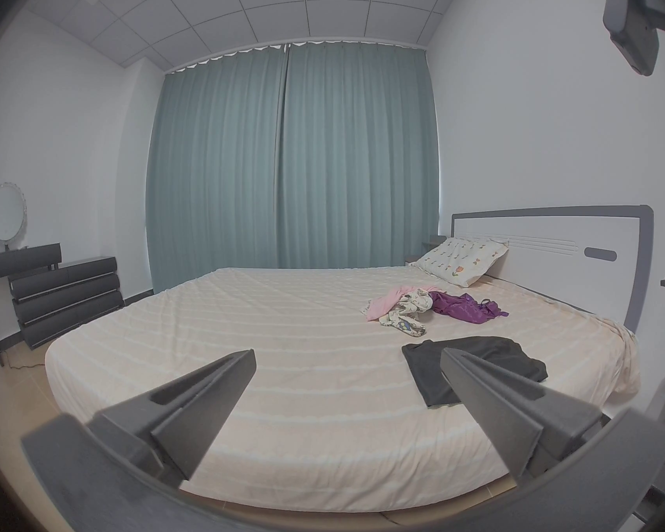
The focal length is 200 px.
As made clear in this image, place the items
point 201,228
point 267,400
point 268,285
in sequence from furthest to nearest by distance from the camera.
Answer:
point 201,228 > point 268,285 > point 267,400

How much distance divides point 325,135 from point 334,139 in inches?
4.12

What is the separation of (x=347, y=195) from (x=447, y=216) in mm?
966

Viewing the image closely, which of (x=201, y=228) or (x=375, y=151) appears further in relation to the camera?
(x=201, y=228)

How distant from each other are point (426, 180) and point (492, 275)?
118.6 centimetres

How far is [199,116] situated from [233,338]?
245.7cm

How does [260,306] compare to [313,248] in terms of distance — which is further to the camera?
[313,248]

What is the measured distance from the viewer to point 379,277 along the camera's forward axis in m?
1.34

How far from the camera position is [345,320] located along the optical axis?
726 millimetres

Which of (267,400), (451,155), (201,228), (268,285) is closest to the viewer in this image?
(267,400)

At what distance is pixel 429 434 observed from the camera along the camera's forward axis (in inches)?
10.49

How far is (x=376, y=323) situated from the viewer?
693 mm

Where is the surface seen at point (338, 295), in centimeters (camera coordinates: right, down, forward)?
(3.0, 14.5, 100.3)

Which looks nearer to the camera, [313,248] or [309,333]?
[309,333]

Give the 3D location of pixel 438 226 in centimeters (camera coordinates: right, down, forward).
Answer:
(107.8, -39.9, 188.1)

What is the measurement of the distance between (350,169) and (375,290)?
1286mm

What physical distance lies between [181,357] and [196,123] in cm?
244.4

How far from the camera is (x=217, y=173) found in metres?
1.81

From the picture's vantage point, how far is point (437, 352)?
1.500ft

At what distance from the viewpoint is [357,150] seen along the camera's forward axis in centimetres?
176.0

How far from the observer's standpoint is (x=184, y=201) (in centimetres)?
186.4

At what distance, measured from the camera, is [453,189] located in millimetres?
1545

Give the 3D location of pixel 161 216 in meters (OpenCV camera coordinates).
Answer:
(-1.967, -0.528, 1.886)
